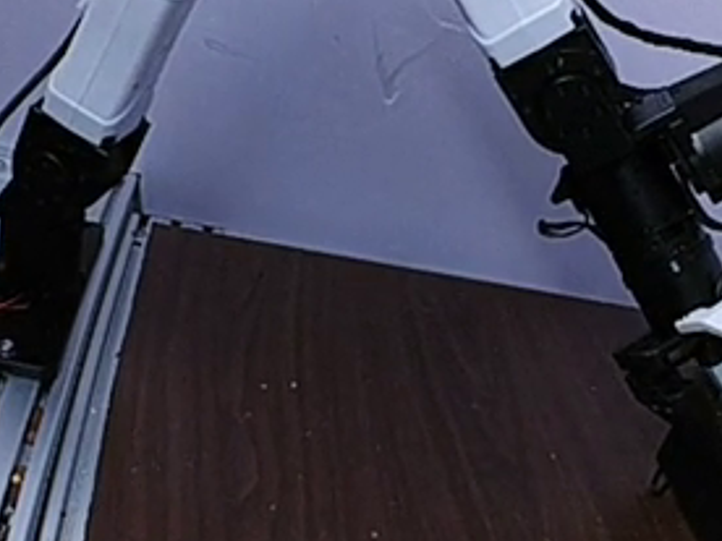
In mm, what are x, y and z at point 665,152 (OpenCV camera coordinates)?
(168, -66, 469)

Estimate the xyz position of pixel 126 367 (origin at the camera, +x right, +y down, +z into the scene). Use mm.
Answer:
(-159, 65, 584)

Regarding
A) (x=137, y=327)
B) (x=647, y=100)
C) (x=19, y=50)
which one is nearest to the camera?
(x=647, y=100)

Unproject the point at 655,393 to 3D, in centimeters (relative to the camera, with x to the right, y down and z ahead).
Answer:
(17.1, 7.3, 49.6)

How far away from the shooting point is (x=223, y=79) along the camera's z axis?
0.780m

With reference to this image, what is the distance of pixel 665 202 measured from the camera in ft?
1.554

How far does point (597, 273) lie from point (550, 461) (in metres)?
0.361

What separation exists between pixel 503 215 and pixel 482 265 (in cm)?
5.9

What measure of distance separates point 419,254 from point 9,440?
0.486m

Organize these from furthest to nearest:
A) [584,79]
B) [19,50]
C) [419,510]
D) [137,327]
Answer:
1. [19,50]
2. [137,327]
3. [419,510]
4. [584,79]

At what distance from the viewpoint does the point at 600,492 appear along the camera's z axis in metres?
0.588

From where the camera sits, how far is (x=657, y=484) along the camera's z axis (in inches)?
23.67

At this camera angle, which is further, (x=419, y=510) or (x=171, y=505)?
(x=419, y=510)

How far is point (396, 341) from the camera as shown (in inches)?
27.42

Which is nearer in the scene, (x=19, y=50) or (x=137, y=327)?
(x=137, y=327)

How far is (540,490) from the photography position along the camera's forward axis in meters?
0.578

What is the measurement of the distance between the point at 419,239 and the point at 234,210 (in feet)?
0.605

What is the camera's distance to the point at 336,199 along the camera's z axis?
0.846 meters

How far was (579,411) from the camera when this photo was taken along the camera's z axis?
26.43 inches

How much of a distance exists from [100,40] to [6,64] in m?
0.305

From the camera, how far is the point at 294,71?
78.2 cm

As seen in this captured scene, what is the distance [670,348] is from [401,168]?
0.410 m

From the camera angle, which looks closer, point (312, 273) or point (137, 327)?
point (137, 327)
